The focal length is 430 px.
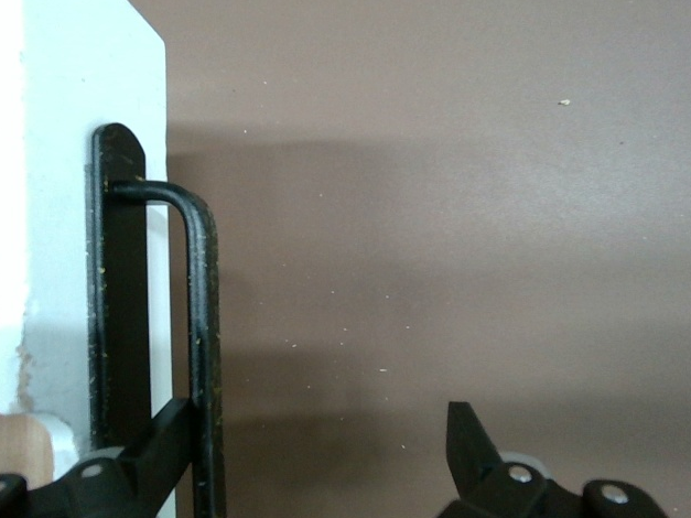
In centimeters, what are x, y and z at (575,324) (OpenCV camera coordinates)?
(15.1, 4.3, 27.6)

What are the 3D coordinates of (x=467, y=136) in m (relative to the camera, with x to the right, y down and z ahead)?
(0.083, -0.083, 0.288)

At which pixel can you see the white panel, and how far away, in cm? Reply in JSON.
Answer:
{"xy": [60, 216], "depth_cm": 13.8}

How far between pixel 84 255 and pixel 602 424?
0.305 meters

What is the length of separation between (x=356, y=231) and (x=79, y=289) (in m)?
0.180

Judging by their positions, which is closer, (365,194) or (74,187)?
(74,187)

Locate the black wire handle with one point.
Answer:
[204, 327]

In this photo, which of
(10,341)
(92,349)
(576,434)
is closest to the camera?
(10,341)

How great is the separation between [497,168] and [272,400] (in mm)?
219

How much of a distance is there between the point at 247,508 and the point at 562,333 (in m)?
0.244

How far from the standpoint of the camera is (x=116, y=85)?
0.551ft

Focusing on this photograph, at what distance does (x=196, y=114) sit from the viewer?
1.005 feet

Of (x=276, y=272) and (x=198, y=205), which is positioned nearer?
(x=198, y=205)

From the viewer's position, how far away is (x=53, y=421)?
0.127m

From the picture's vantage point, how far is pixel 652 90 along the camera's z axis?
0.912 ft

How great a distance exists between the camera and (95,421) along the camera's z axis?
0.140 metres

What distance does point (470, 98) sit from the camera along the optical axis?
289 millimetres

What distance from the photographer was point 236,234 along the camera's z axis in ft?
0.983

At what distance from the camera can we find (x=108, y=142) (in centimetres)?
15.6
